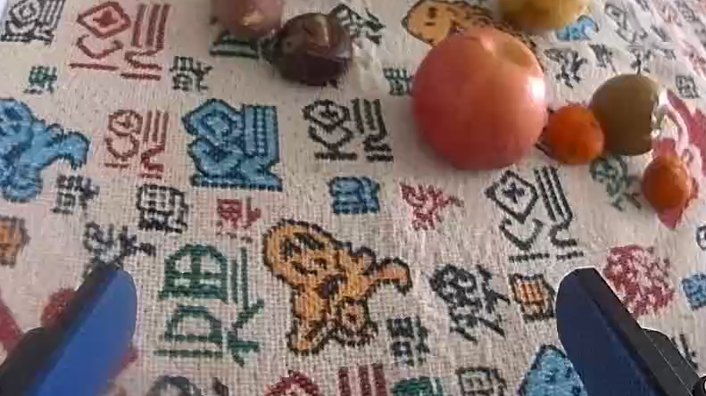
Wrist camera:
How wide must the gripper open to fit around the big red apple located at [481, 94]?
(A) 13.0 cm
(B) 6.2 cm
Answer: B
